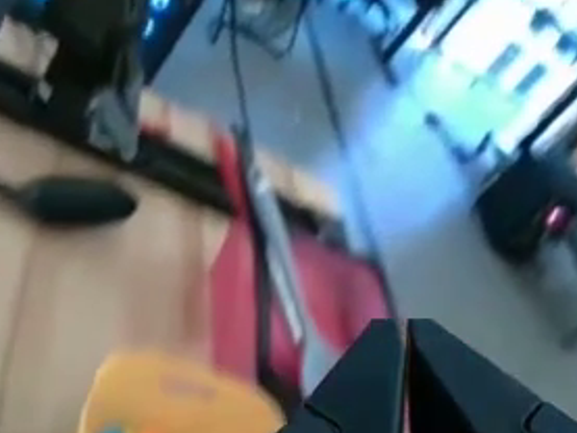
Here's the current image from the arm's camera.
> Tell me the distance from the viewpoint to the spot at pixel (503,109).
Approximately 5.06 metres
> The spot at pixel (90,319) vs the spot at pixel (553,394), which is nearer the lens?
The spot at pixel (90,319)
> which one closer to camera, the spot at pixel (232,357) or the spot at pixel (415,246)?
The spot at pixel (232,357)
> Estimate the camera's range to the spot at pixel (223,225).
Approximately 0.79 metres
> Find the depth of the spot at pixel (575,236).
Approximately 3.65 metres
